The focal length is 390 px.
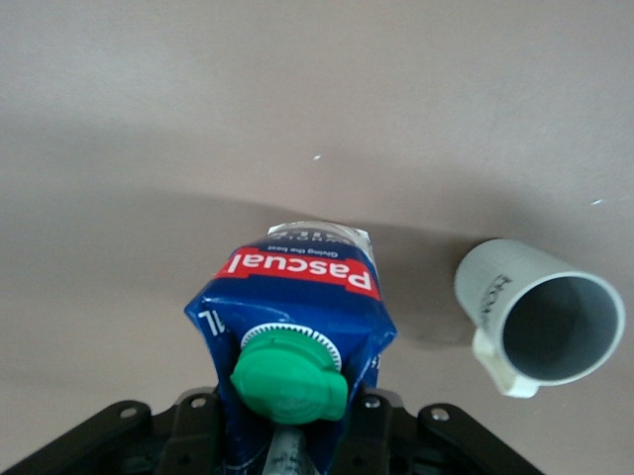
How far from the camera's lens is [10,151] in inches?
12.46

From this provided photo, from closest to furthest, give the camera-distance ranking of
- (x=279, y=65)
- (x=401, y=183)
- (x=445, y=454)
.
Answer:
(x=445, y=454) → (x=279, y=65) → (x=401, y=183)

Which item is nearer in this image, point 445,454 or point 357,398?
point 445,454

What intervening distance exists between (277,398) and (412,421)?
0.041 m

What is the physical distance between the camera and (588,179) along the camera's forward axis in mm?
316

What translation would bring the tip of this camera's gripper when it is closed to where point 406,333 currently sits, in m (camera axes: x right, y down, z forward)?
(0.090, 0.023, 0.190)

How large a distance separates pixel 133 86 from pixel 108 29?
44 mm

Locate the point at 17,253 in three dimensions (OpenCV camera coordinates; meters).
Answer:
(-0.270, 0.011, 0.339)

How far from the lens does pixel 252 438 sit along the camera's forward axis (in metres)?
0.117

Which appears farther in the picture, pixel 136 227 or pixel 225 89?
pixel 136 227

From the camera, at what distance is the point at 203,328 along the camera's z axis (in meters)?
0.112

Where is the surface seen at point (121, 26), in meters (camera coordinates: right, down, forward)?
(-0.152, -0.165, 0.291)

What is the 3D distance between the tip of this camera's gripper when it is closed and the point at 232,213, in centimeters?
19.6

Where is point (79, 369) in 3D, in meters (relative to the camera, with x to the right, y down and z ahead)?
(-0.233, 0.124, 0.369)

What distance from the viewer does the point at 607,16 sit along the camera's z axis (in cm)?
28.5

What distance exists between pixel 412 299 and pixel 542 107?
0.620 ft

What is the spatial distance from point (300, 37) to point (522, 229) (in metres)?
0.241

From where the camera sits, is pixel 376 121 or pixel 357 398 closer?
pixel 357 398

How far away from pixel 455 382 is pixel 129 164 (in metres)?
0.354

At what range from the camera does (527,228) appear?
0.327 meters

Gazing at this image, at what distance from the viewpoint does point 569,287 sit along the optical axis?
281 millimetres

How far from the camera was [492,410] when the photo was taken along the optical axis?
1.228ft

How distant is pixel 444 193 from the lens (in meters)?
0.320

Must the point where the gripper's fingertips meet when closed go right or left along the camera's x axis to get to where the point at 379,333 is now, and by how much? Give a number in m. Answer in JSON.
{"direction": "right", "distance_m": 0.027}

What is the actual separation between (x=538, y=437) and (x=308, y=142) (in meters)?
0.367

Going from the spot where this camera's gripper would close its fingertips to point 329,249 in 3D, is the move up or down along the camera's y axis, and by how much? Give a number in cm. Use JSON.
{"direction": "up", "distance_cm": 5.9}

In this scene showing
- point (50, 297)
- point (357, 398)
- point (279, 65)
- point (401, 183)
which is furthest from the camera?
point (50, 297)
